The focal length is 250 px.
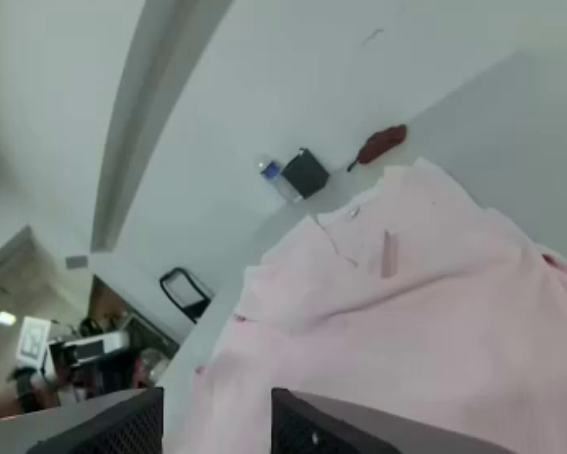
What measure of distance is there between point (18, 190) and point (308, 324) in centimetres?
270.5

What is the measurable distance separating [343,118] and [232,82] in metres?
0.354

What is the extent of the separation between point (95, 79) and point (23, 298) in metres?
5.493

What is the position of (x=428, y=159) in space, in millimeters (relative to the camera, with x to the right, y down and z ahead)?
(281, -134, 472)

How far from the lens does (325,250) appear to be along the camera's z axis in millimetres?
472

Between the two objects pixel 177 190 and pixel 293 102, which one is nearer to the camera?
pixel 293 102

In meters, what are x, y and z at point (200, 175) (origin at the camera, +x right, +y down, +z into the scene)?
(-0.345, -0.229, 1.019)

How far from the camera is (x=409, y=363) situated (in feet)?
0.641

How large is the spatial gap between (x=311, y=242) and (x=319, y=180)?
0.317 m

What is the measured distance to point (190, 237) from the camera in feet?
4.310

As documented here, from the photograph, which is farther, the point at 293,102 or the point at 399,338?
the point at 293,102

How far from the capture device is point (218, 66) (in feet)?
2.366

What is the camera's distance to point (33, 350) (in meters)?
0.187

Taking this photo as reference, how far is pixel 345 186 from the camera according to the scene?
0.672m

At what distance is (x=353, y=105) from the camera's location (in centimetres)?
70.3

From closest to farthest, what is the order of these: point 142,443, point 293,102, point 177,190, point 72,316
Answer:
point 142,443 < point 293,102 < point 177,190 < point 72,316

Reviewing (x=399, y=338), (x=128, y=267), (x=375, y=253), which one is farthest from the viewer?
(x=128, y=267)

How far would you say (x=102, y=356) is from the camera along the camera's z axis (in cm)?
21.8

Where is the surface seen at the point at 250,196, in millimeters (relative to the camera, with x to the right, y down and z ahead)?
(-129, -124, 1011)

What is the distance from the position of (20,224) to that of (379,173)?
2.551m

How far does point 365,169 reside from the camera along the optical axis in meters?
0.662

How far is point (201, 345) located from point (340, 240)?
392 millimetres

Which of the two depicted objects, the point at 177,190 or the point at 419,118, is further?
the point at 177,190
